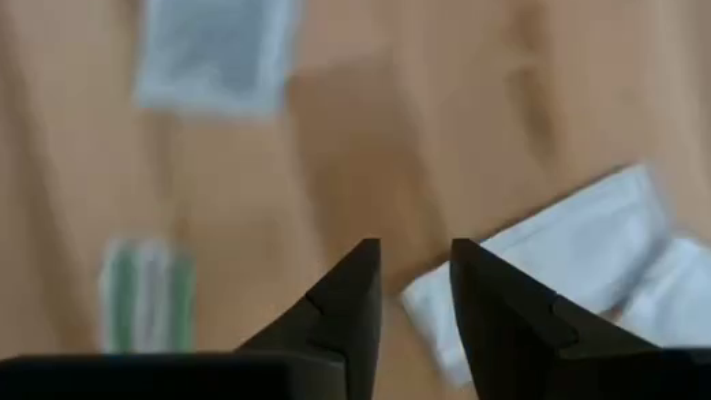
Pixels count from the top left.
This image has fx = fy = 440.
Tap the white packet at pixel (x=549, y=268) on its side farthest from the green strip at pixel (x=148, y=296). Does it scoot left or right as the camera sees it?
left

In the camera image, which way does the gripper travel when it goes straight from the green strip at pixel (x=148, y=296) over to the white packet at pixel (x=549, y=268): left or right?
right

If the photo were rotated 180 degrees, which side would the square packet at pixel (x=219, y=26) end up on, right or left?
right

After mirroring the image top-to-bottom, on which side of the gripper, right or left, would the square packet at pixel (x=219, y=26) sit?
left

